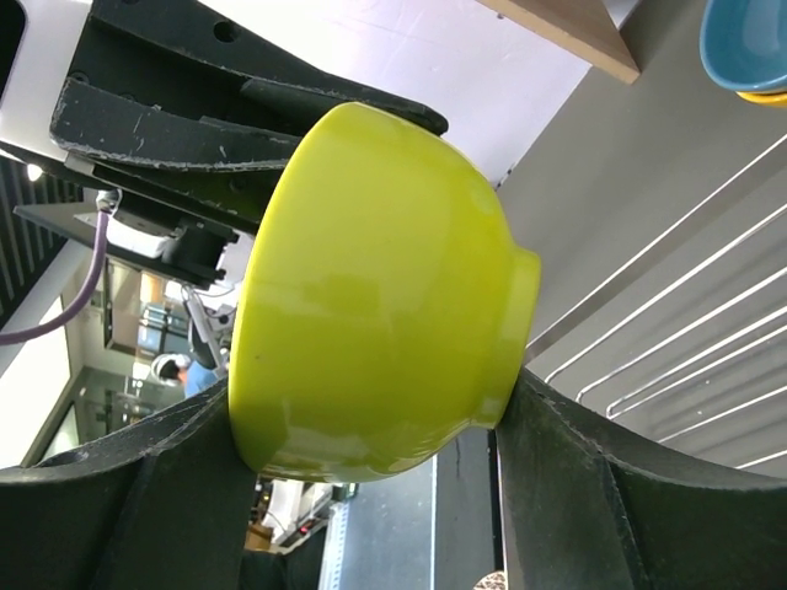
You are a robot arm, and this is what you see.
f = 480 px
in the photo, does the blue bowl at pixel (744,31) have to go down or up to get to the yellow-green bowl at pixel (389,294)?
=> down
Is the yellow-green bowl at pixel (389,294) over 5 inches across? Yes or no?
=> no
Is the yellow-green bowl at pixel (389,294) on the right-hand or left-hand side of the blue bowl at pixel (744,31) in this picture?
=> left
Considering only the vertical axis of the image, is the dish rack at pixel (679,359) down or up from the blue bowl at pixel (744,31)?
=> down
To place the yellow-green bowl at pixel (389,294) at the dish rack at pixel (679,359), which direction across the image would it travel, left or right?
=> right
